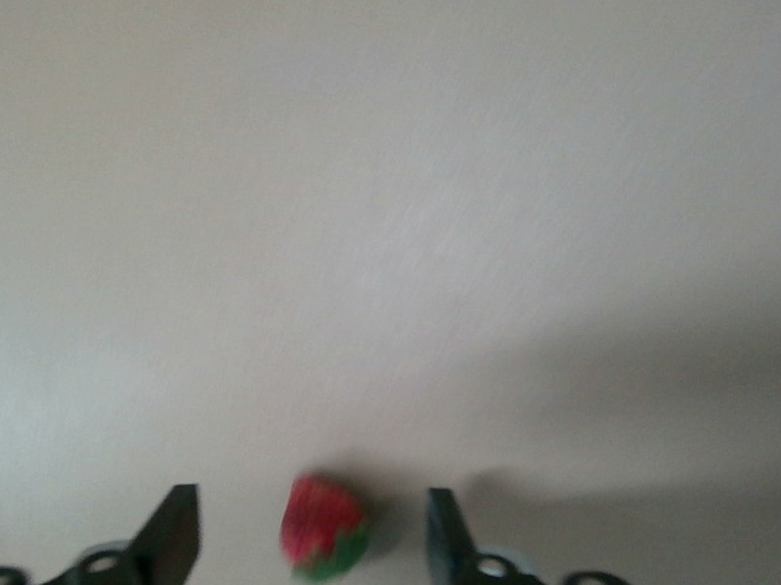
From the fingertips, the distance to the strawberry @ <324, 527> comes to 2.5 cm.
